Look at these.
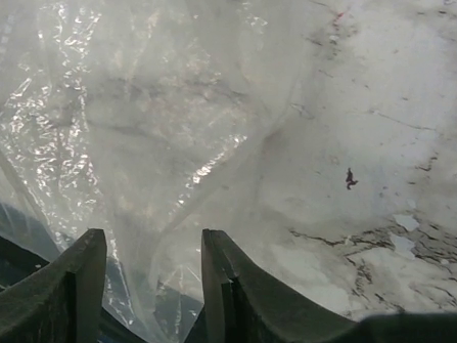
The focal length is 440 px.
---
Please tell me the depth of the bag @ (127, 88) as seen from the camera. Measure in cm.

about 20.2 centimetres

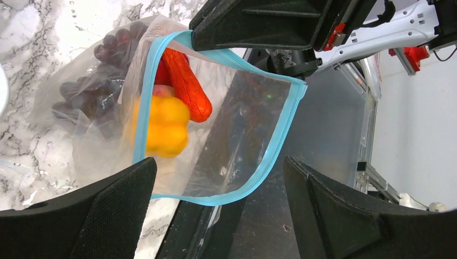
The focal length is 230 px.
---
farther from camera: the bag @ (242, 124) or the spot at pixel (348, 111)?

the spot at pixel (348, 111)

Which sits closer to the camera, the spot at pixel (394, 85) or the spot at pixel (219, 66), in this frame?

the spot at pixel (219, 66)

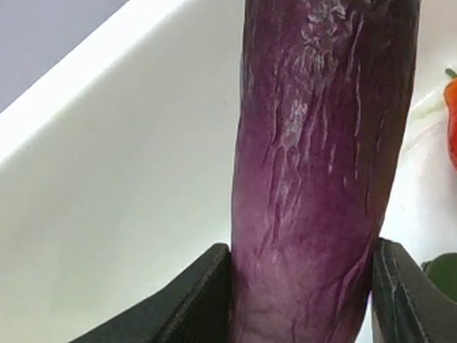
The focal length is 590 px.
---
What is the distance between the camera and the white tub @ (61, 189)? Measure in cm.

about 27.6 centimetres

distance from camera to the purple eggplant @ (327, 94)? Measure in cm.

about 12.3 centimetres

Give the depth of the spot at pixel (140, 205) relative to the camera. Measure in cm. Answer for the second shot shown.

about 12.1 centimetres

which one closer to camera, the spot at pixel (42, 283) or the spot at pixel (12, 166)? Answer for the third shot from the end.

the spot at pixel (42, 283)

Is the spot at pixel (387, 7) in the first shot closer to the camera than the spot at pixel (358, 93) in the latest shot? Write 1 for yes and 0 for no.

0

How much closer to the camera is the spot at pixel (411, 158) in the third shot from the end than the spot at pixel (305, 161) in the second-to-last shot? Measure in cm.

41.0 centimetres

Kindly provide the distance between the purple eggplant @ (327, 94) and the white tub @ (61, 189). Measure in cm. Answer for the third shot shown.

about 18.0 centimetres

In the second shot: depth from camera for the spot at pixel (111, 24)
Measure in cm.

about 34.8 centimetres

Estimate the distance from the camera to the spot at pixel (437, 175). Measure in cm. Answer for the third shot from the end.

about 16.7 centimetres

